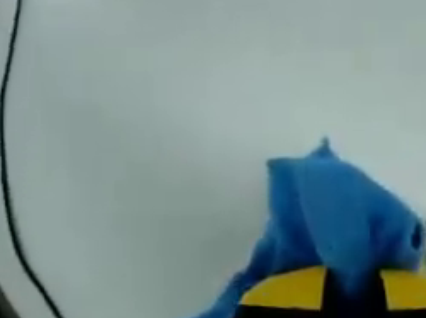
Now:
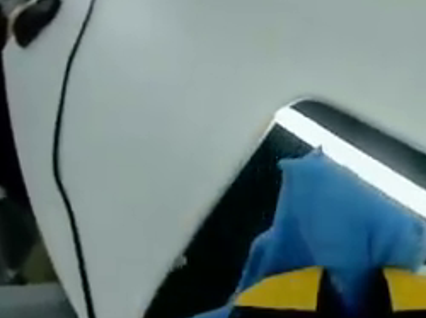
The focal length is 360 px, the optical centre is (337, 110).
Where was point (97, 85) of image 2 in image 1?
[40, 136]
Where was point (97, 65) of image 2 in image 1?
[35, 106]
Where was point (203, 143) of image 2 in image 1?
[197, 229]
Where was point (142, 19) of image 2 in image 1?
[78, 43]
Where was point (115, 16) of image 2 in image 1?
[44, 35]
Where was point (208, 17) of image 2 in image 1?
[165, 46]
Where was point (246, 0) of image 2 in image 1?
[212, 23]
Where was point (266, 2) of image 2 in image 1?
[241, 27]
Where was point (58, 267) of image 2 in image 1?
out of view
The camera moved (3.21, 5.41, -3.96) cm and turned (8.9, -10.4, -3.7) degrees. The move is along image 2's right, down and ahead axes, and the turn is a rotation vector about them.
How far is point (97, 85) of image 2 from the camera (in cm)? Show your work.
Same point in image 1: (40, 136)
Lens distortion: too large to triangulate
Depth by eye ≈ 24.1 cm
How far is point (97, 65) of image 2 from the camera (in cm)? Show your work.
Same point in image 1: (35, 106)
Lens distortion: too large to triangulate
Depth by eye ≈ 25.4 cm
